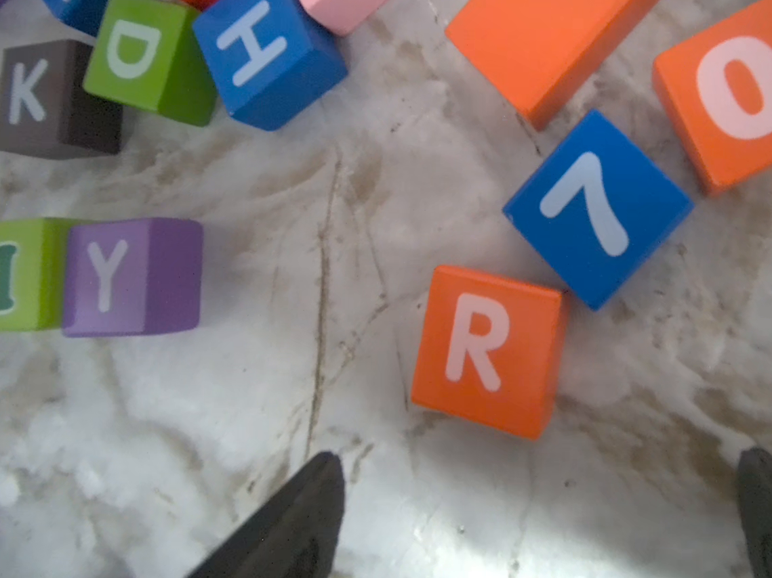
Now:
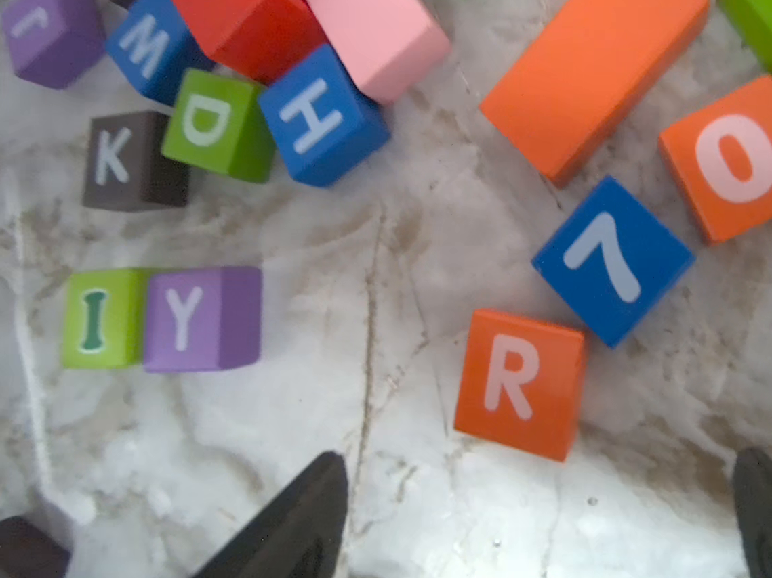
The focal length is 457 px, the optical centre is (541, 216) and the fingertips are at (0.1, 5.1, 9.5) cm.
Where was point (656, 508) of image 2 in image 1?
[641, 492]
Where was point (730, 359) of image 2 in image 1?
[730, 325]
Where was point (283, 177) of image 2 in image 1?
[225, 118]
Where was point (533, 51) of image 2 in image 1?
out of view
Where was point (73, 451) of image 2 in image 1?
out of view
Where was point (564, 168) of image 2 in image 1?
[542, 103]
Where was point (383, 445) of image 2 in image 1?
[336, 420]
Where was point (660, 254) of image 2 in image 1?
[652, 201]
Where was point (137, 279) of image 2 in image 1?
[53, 230]
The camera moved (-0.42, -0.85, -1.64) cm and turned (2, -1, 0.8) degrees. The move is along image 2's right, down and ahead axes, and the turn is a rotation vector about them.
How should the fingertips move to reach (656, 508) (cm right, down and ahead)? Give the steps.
Match in image 1: (641, 492)
Lens distortion: small
Corrected for the turn = (641, 492) rotated by (-2, 1, -0.8) degrees = (656, 514)
Disparity in y = 514 - 508 = 6 px, too small to triangulate
Depth ~ 11.6 cm
Right of the camera ~ 2.9 cm
Down from the camera ~ 6.9 cm
From the fingertips = (right, down, depth) - fingertips = (2.9, 6.9, 11.6) - (0.1, 5.1, 9.5) = (2.8, 1.8, 2.1) cm
If I closed now, would that point be between the fingertips? no
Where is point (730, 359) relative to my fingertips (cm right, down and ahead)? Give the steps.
Match in image 1: (730, 325)
Lens distortion: small, but non-square pixels can throw off triangulation
Depth ~ 11.6 cm
Right of the camera ~ 4.8 cm
Down from the camera ~ 3.4 cm
From the fingertips = (right, down, depth) - fingertips = (4.8, 3.4, 11.6) - (0.1, 5.1, 9.5) = (4.7, -1.7, 2.1) cm
If I closed now, would that point be between the fingertips? no
